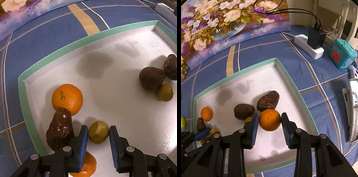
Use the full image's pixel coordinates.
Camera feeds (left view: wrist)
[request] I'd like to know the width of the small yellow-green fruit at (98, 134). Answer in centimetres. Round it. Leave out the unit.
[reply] 2
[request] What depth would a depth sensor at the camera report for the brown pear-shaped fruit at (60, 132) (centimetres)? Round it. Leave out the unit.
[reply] 10
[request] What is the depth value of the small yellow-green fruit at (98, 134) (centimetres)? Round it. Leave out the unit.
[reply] 11
